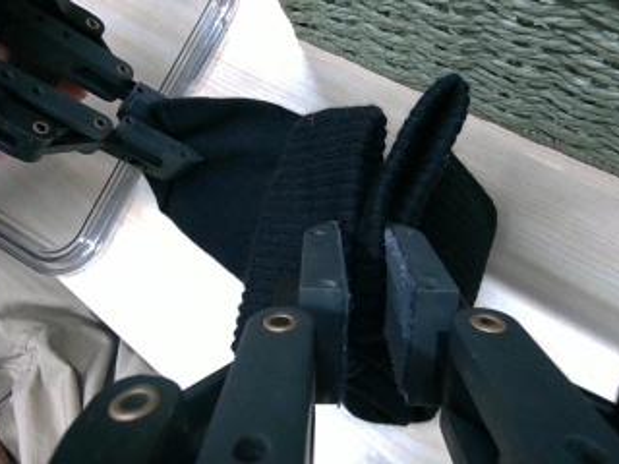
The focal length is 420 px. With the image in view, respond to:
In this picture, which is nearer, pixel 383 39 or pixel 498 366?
pixel 498 366

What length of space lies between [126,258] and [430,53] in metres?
0.173

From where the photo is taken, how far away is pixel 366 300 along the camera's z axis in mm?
103

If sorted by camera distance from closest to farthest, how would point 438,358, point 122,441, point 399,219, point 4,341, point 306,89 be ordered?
point 122,441
point 438,358
point 399,219
point 306,89
point 4,341

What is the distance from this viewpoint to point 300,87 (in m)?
0.214

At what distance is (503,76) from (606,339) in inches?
4.13

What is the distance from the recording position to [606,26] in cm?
10.7

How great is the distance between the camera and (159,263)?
0.697 feet

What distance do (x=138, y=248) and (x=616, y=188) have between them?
0.219 m

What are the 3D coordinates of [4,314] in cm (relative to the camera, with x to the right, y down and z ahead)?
(-20.5, 5.5, 28.8)

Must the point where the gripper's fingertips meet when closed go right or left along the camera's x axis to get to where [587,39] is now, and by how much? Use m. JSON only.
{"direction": "right", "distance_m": 0.065}

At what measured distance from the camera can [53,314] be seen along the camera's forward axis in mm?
287

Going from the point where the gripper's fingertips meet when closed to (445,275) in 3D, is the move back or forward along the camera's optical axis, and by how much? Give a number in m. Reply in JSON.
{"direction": "back", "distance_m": 0.032}

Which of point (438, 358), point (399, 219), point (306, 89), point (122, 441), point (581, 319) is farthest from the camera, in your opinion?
point (306, 89)

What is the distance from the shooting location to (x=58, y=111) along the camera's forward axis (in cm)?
16.1

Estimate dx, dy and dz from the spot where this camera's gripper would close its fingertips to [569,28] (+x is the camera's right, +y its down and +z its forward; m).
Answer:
(0.060, -0.065, 0.002)

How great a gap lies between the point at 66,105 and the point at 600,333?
0.725ft

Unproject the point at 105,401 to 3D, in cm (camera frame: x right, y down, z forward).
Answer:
(-2.8, 2.3, 5.8)

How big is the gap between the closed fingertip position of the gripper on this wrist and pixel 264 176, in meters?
0.097

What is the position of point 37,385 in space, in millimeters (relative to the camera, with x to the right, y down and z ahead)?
(-164, 93, 258)

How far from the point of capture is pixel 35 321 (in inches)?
10.71

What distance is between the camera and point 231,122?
20.0 cm

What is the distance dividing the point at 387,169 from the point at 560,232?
0.339ft

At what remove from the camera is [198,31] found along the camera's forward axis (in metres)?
0.241

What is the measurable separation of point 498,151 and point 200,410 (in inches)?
6.44

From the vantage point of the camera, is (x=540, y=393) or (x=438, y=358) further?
(x=438, y=358)

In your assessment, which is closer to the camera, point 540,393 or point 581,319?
point 540,393
